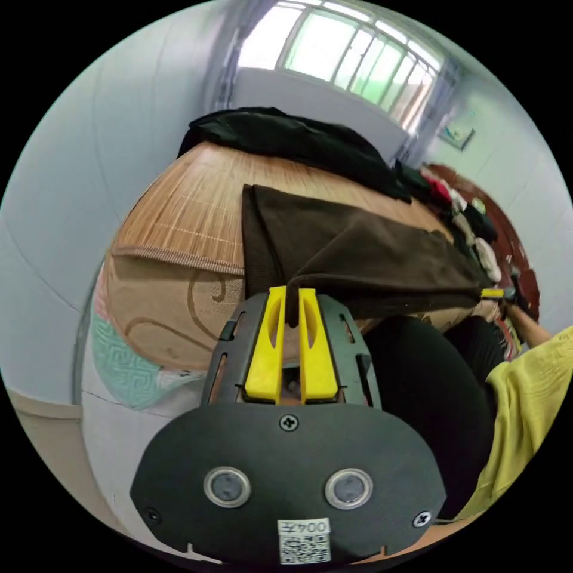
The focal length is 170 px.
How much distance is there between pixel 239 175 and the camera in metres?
0.37

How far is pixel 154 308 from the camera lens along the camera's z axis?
215 mm

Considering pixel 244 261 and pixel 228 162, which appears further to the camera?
pixel 228 162

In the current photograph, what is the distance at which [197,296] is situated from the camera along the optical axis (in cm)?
23.1

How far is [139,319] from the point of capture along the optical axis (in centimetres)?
21.3

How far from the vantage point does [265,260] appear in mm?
253

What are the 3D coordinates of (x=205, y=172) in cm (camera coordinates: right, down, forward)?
(-20.2, -29.1, 31.9)

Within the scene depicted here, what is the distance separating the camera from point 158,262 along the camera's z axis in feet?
0.64

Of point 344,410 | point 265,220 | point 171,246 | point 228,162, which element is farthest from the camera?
point 228,162

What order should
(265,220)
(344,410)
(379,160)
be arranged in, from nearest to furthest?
(344,410) → (265,220) → (379,160)

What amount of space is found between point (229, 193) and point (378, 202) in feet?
2.16

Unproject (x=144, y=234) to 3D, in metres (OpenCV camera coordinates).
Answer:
(-0.209, -0.083, 0.183)

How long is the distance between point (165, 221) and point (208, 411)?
276mm

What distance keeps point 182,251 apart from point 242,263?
9.0 cm

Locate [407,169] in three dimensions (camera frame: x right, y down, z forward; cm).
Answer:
(119.2, -121.0, 113.7)

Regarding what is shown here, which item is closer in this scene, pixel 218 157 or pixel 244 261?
pixel 244 261

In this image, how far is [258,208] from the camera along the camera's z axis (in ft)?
1.00

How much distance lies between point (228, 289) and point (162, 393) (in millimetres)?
357

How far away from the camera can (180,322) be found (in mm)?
236

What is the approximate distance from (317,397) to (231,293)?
21.3cm

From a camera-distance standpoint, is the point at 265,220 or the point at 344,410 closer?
the point at 344,410

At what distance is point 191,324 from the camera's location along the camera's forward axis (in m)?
0.24

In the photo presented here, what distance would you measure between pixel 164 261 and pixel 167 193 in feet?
0.52
